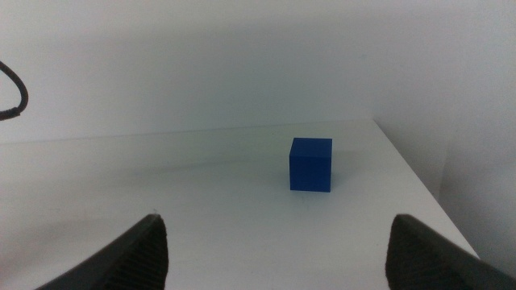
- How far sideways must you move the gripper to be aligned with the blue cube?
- Right 5.9 centimeters
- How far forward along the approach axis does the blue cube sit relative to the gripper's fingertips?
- 32.3 centimeters
